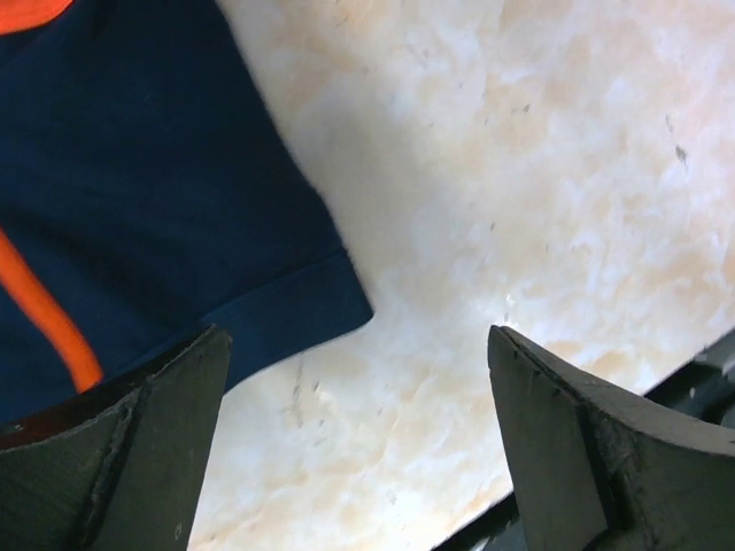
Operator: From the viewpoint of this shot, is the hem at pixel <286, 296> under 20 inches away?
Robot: Yes.
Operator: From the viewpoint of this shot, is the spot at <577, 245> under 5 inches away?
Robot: No.
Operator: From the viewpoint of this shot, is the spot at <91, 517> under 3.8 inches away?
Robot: Yes.
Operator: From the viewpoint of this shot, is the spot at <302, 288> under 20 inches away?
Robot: Yes.
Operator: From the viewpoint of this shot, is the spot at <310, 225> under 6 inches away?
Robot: No.
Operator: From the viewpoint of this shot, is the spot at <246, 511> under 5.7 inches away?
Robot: No.
